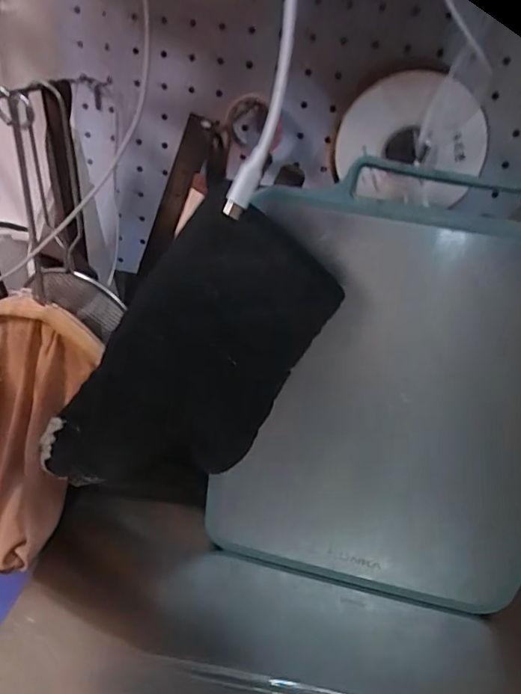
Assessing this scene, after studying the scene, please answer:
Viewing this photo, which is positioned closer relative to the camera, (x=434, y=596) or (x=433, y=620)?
(x=434, y=596)

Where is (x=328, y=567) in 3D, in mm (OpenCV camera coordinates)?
(65, 211, 501)

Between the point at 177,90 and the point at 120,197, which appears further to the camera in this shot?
the point at 120,197

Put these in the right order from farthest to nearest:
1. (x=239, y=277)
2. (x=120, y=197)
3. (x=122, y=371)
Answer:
(x=120, y=197), (x=122, y=371), (x=239, y=277)

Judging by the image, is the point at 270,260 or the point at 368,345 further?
the point at 368,345

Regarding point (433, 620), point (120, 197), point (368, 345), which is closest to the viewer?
point (368, 345)

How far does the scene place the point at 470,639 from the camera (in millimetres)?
695

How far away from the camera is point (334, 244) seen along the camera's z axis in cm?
36.4

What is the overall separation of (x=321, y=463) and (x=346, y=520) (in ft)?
0.217

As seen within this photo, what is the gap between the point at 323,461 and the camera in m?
0.445

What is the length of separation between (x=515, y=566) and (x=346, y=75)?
44.4 cm

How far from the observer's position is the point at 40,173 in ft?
1.405

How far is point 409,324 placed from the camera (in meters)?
0.385

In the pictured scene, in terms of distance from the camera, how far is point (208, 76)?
44.0 centimetres

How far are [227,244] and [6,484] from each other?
0.334 m

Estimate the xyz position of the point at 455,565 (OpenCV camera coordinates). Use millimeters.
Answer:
(175, 197, 470)

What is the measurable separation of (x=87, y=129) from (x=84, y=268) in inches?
5.35

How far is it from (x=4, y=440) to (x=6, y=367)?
0.070 metres

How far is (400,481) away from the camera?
1.455 ft

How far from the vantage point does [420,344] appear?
0.391 metres

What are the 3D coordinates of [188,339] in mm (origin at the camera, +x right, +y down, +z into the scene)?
(-45, -5, 328)

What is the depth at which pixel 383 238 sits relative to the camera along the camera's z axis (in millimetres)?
359

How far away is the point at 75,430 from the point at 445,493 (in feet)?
0.988
